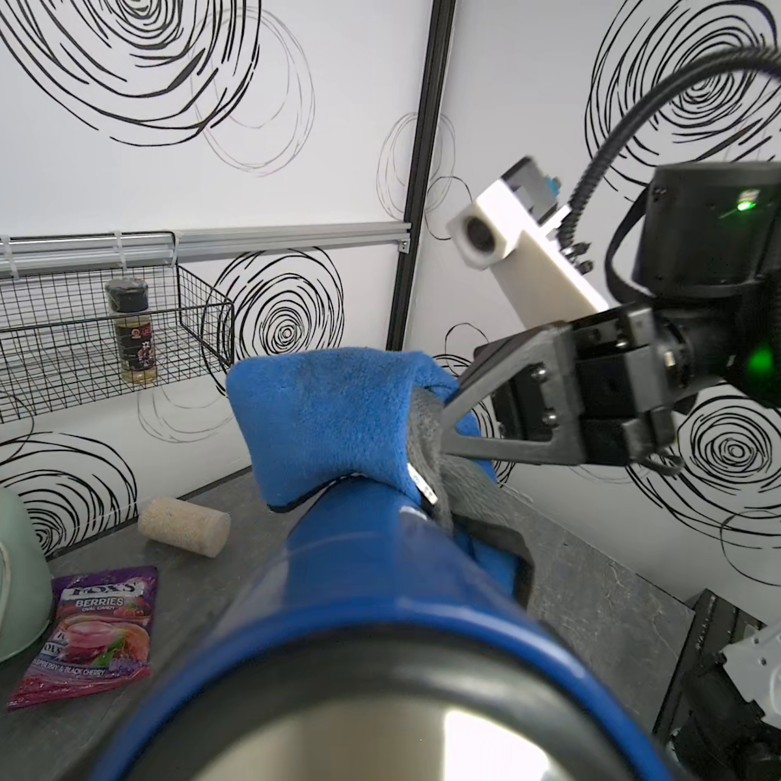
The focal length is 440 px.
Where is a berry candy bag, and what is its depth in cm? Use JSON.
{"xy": [96, 649], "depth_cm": 50.9}
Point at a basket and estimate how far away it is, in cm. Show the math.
Location: (27, 323)
Edge pixels: (63, 236), (101, 399)
Size in pixels = √((101 − 63)² + (399 − 236)²) = 167 px
Real size ≈ 21.3 cm
Depth = focal length × real size / size in pixels = 440 × 21.3 / 167 = 56.1 cm
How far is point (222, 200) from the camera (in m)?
0.659
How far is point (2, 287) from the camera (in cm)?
49.7
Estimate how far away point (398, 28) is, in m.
0.768
